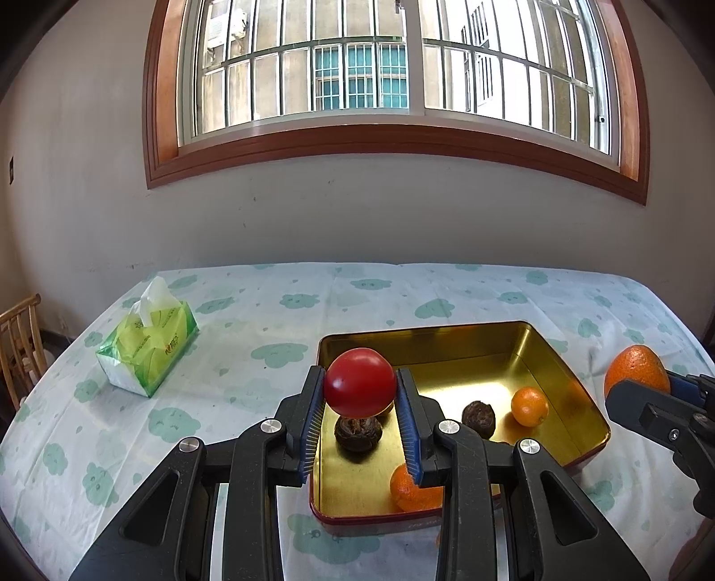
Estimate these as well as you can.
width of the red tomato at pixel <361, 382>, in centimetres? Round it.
3 cm.

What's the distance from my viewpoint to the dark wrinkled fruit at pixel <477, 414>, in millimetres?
205 mm.

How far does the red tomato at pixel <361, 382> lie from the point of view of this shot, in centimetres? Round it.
10 cm.

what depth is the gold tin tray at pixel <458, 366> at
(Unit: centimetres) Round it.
29 cm.

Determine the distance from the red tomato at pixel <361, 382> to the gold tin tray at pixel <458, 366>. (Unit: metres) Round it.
0.22 m.

